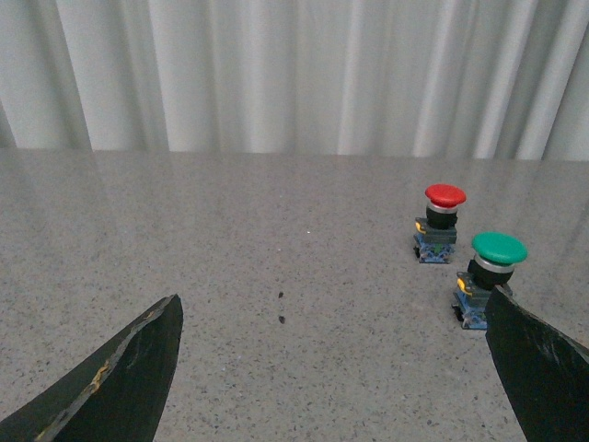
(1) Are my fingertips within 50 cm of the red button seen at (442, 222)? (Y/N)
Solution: Y
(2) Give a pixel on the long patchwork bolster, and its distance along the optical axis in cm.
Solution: no long patchwork bolster in view
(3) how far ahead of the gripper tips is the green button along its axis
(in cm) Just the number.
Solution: 14.2
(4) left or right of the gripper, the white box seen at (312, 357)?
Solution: no white box in view
